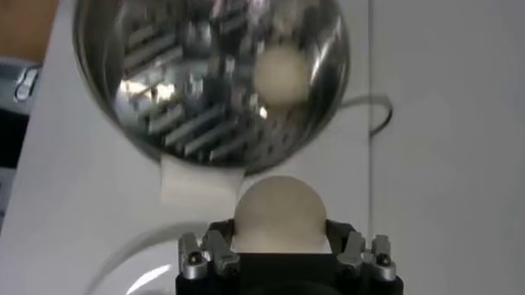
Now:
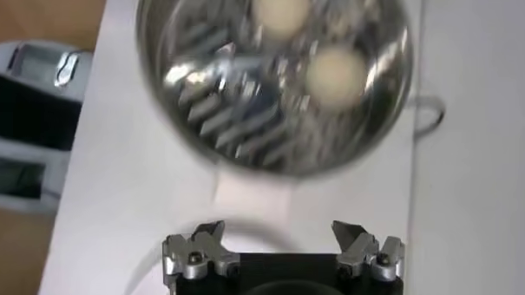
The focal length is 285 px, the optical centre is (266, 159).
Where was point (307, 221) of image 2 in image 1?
hidden
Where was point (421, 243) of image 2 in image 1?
hidden
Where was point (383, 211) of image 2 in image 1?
hidden
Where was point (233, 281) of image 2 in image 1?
on the gripper
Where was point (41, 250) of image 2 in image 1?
out of view
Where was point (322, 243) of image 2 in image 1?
hidden
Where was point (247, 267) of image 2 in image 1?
on the gripper
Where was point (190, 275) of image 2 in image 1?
on the gripper
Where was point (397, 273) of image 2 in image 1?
on the gripper
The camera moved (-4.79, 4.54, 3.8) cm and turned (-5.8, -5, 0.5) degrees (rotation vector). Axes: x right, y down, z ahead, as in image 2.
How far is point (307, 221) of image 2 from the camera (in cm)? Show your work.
Same point in image 1: hidden, so can't triangulate
Depth ≈ 48.3 cm
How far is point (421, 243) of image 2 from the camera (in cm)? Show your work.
Same point in image 1: hidden, so can't triangulate
Depth ≈ 48.8 cm
